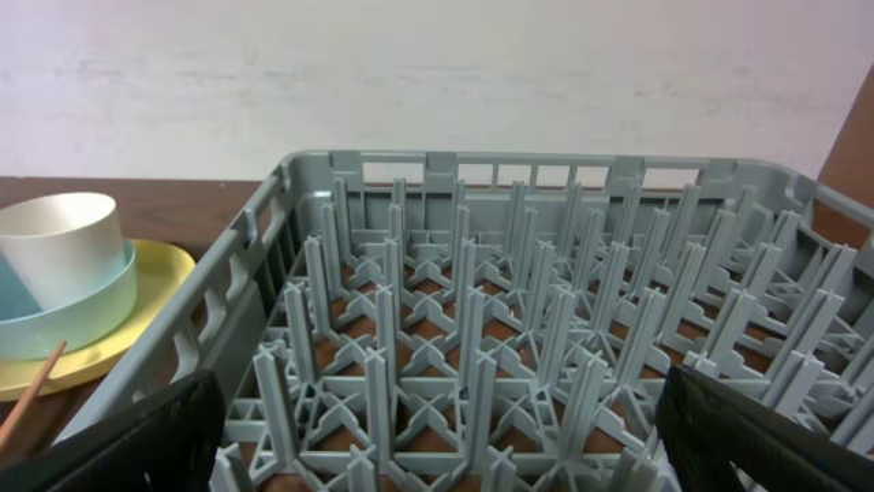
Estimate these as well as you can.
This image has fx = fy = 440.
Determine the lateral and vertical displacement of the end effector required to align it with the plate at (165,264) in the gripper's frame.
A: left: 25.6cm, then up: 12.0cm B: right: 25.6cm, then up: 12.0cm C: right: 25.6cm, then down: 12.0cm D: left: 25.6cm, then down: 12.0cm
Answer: D
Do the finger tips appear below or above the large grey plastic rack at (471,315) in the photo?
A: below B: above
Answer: A
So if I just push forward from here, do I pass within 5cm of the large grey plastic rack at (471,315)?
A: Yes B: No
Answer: B
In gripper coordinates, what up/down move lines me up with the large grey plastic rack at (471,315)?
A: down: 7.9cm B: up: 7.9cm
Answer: A
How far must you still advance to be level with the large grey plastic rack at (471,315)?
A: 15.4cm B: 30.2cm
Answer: A
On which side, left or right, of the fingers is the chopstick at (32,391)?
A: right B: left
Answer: B
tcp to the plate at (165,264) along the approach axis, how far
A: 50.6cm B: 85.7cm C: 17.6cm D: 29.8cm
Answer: D
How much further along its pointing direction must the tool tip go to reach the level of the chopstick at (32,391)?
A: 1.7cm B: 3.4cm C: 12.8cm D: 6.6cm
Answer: C
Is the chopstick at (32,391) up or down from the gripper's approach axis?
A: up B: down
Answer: B
